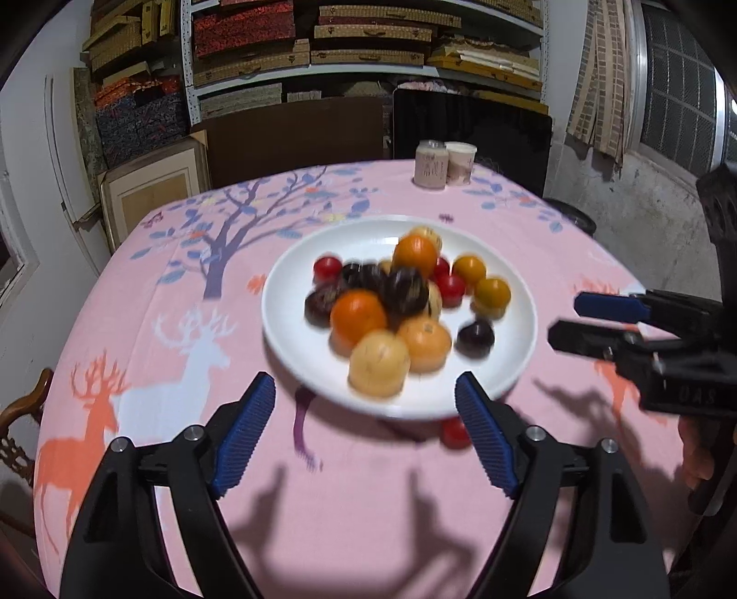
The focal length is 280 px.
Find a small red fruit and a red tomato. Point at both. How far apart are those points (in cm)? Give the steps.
Small red fruit: at (454, 435), depth ~ 17.1 cm
Red tomato: at (328, 267), depth ~ 27.5 cm
Offset across the image ~ 15.8 cm
Depth offset = 27.5 - 17.1 = 10.4 cm
Distance = sqrt(offset across the image**2 + depth offset**2) = sqrt(15.8**2 + 10.4**2) = 18.9 cm
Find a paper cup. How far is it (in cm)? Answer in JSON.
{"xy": [461, 155], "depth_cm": 48.6}
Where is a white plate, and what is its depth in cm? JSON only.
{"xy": [298, 344], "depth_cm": 22.9}
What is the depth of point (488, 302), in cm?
25.0
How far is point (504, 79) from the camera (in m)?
1.01
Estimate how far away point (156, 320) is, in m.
0.26
